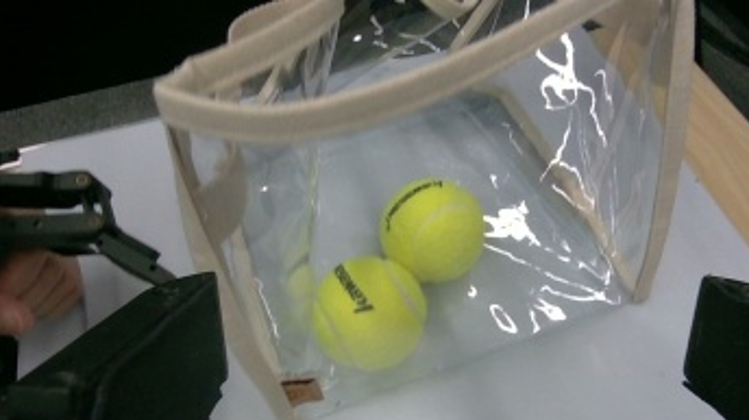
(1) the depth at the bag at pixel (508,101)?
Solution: I'd say 40.0 cm.
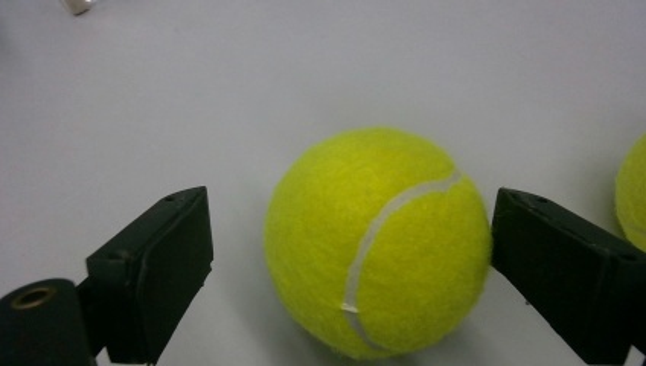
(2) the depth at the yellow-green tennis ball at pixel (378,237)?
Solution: I'd say 7.3 cm.
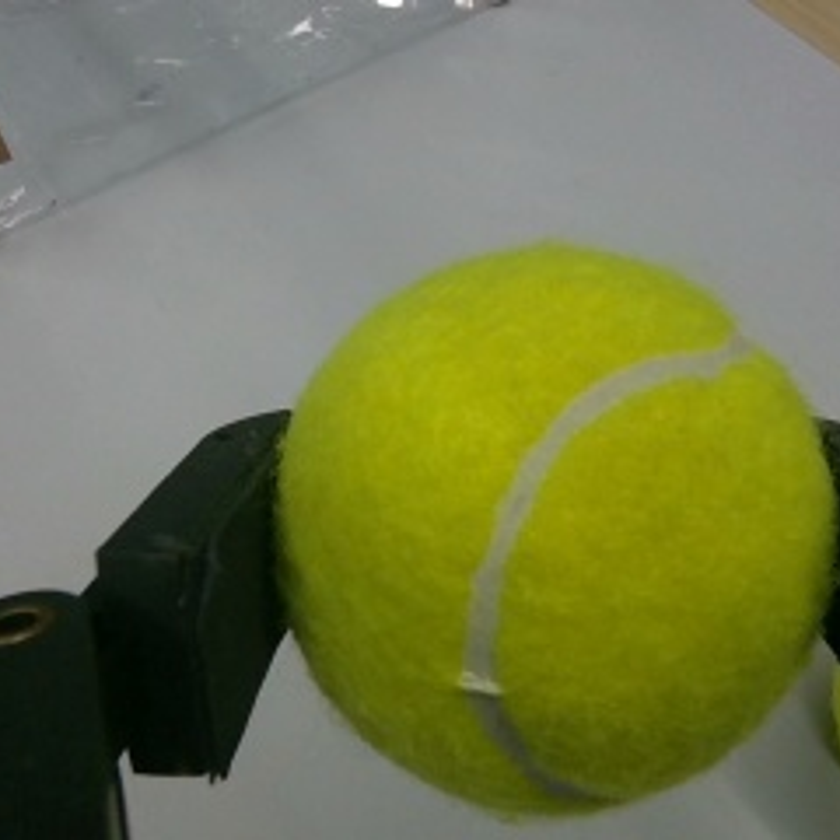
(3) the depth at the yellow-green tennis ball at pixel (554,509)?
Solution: I'd say 6.9 cm.
